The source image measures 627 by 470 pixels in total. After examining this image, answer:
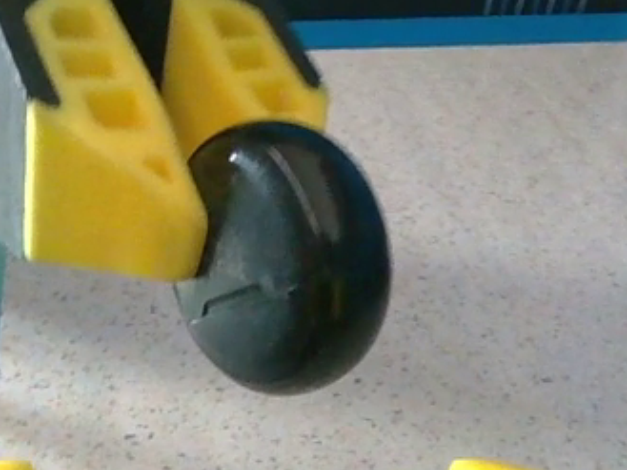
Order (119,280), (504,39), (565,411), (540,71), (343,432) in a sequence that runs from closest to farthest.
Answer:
(343,432) < (565,411) < (119,280) < (540,71) < (504,39)

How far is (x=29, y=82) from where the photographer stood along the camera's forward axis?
0.423 feet

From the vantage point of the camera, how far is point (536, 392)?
42.0cm

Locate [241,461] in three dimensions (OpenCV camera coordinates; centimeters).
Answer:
(-3.6, 11.0, 36.1)

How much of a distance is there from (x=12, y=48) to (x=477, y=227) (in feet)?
1.41

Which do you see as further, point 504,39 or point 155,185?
point 504,39

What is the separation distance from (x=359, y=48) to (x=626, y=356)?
1.373ft

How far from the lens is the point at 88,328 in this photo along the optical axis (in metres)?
0.41

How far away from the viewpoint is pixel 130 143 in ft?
0.43

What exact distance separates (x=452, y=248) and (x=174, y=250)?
391mm

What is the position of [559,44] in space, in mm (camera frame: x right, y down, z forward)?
(243, -191, 771)

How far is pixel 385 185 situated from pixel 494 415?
0.20m

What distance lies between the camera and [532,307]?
471 mm

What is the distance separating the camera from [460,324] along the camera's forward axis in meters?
0.45

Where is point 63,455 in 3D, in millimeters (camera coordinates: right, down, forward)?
(-120, 106, 349)

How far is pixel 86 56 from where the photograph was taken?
0.459ft

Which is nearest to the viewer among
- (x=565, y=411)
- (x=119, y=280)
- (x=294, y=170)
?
(x=294, y=170)

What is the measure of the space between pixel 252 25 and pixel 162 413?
259 millimetres

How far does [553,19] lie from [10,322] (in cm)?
68.4

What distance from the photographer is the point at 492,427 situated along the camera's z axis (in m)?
0.40

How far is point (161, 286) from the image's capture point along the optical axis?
0.45 meters

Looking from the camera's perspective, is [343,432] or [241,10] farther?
[343,432]

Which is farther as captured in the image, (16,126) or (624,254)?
(624,254)
